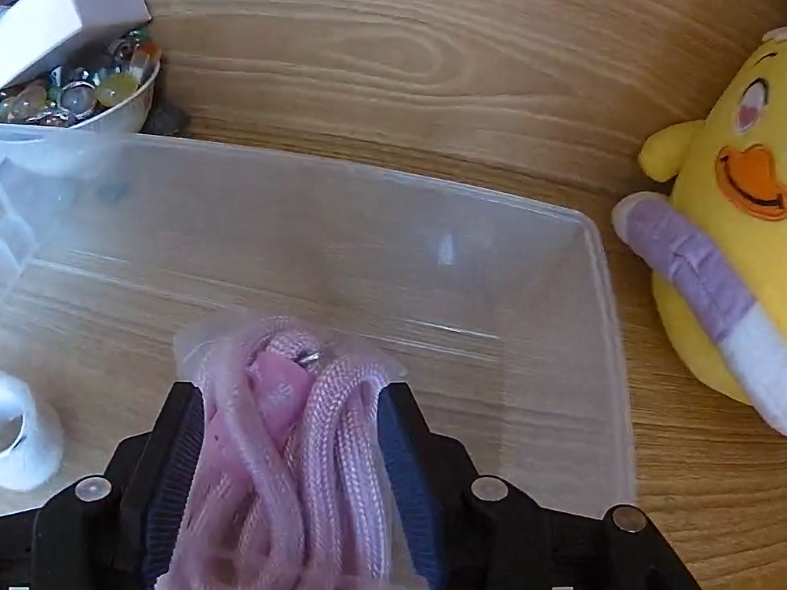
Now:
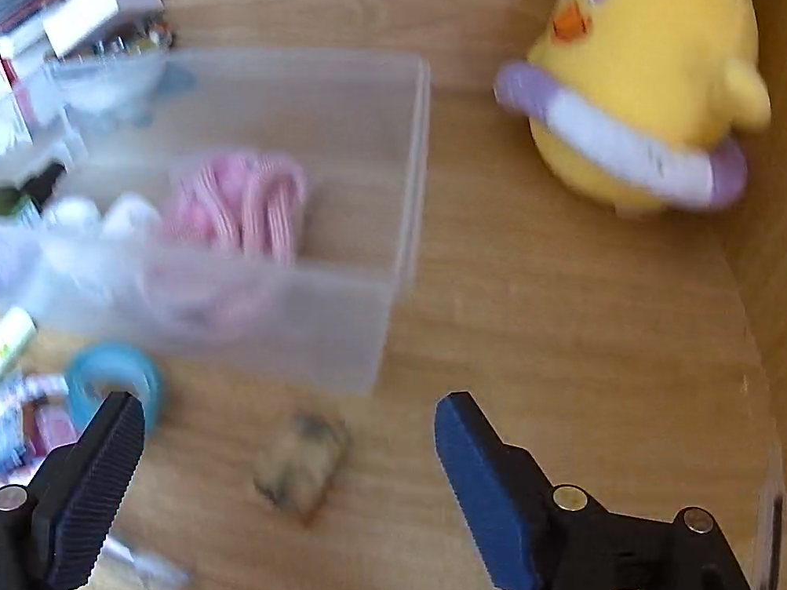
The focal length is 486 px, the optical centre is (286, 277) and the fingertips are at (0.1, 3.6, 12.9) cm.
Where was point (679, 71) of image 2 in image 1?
out of view
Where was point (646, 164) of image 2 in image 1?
out of view
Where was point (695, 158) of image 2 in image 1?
out of view
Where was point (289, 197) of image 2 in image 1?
[365, 416]
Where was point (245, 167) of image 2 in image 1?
[297, 364]
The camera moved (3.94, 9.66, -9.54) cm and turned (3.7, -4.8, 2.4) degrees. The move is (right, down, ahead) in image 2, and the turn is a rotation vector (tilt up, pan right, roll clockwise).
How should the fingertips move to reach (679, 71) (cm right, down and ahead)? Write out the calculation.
Match in image 1: out of view, so can't triangulate
Estimated depth ≈ 15.1 cm
Right of the camera ≈ 17.9 cm
Down from the camera ≈ -9.4 cm
Offset = (right, down, depth) - fingertips = (17.9, -9.4, 15.1) - (0.1, 3.6, 12.9) = (17.8, -13.0, 2.2) cm
Between the fingers? no
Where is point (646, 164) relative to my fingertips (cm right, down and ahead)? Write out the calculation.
Match in image 1: out of view, so can't triangulate
Estimated depth ≈ 16.4 cm
Right of the camera ≈ 15.6 cm
Down from the camera ≈ -4.9 cm
Offset = (right, down, depth) - fingertips = (15.6, -4.9, 16.4) - (0.1, 3.6, 12.9) = (15.5, -8.5, 3.5) cm
Between the fingers? no
